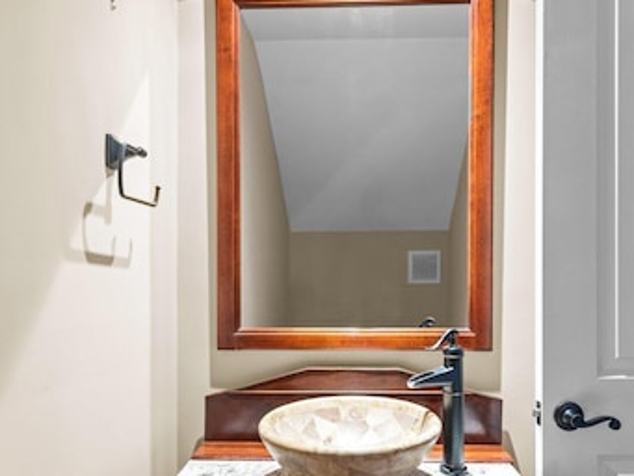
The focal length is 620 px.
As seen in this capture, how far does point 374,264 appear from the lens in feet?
5.85

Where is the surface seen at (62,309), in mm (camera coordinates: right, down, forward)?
(-477, 136, 1191)

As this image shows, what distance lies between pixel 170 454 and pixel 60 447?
24.5 inches

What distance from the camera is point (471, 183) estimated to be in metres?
1.74

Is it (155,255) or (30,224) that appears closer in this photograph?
(30,224)

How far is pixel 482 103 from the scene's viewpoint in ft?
5.67

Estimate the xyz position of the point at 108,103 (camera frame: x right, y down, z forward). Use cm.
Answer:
(-46, -29, 141)

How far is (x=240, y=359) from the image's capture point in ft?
5.92

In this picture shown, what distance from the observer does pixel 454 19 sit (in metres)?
1.76

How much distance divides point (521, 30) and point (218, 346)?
1249 millimetres

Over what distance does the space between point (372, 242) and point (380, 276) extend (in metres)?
0.10

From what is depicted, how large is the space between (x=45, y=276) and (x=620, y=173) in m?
1.25

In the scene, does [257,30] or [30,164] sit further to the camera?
[257,30]

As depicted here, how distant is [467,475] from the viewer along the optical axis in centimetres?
140

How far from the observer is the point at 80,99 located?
4.20 feet

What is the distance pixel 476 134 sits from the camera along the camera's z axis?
1732mm

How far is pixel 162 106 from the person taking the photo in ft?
5.71

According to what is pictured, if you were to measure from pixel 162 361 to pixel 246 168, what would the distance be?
59cm

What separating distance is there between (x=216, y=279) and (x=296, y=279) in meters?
0.23

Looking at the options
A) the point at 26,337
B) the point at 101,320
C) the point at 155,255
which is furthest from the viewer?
the point at 155,255

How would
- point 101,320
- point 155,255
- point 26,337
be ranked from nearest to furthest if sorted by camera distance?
point 26,337 < point 101,320 < point 155,255

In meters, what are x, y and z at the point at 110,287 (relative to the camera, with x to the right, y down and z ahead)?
(-0.46, 0.11, 1.41)

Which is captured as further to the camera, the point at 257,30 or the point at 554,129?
the point at 257,30
